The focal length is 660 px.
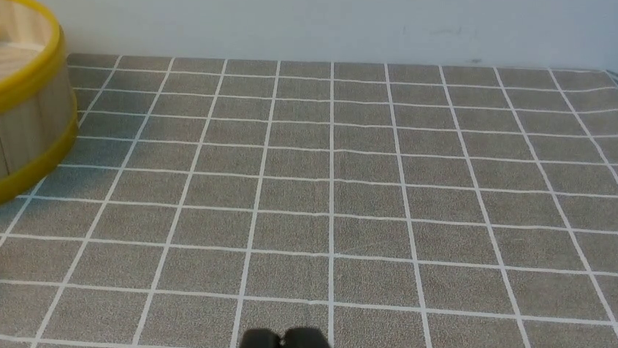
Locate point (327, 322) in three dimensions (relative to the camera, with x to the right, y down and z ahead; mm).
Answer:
(10, 76, 338)

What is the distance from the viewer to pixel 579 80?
59.7cm

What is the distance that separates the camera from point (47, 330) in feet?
1.059

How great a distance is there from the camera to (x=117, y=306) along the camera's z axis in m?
0.339

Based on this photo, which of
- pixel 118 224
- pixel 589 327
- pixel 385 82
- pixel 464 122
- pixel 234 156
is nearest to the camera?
pixel 589 327

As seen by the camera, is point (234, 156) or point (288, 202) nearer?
point (288, 202)

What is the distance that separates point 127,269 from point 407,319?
156 mm

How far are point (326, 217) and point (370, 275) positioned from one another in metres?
0.058

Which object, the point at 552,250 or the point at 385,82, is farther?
the point at 385,82

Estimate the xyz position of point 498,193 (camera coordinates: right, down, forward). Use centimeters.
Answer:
(12.4, 1.3, 44.6)

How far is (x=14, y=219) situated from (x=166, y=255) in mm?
103

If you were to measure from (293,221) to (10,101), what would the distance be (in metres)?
0.186

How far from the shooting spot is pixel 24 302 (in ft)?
1.109

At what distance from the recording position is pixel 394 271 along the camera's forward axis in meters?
0.375

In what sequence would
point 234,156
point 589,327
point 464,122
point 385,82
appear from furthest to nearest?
1. point 385,82
2. point 464,122
3. point 234,156
4. point 589,327

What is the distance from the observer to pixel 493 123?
0.527 metres

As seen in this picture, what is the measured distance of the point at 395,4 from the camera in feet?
1.911

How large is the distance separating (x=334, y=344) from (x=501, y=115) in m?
0.286

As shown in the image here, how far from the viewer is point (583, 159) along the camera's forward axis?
0.487 meters

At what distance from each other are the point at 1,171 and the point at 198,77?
216 mm

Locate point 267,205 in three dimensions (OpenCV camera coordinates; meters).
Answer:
(-0.026, 0.020, 0.423)

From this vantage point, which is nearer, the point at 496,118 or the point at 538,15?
the point at 496,118

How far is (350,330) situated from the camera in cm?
33.4
